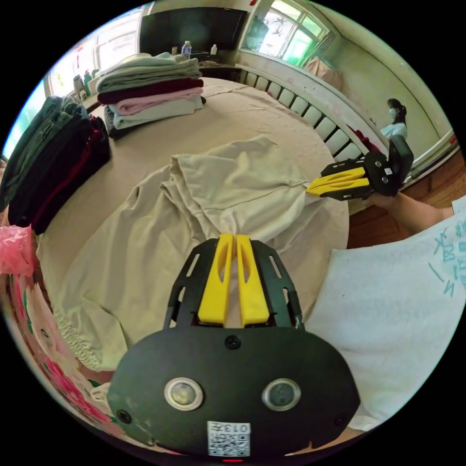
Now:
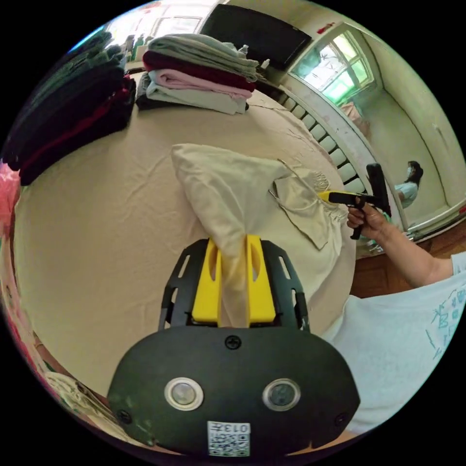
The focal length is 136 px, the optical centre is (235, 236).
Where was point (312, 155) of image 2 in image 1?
[279, 121]
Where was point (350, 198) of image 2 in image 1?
moved
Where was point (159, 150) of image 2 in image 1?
[142, 167]
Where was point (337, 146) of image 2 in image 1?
[309, 104]
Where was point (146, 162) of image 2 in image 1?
[136, 180]
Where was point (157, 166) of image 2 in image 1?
[144, 180]
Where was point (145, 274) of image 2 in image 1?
[157, 258]
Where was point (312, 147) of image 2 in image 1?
[279, 113]
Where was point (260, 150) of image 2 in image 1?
[224, 136]
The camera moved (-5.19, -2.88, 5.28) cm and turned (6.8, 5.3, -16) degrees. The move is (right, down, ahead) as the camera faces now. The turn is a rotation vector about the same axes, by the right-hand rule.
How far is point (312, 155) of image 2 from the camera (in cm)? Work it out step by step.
Match in image 1: (279, 121)
Lens distortion: too large to triangulate
Depth ~ 44.0 cm
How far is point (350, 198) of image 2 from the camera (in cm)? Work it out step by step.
Match in image 1: it moved, so can't triangulate
Depth ~ 26.4 cm
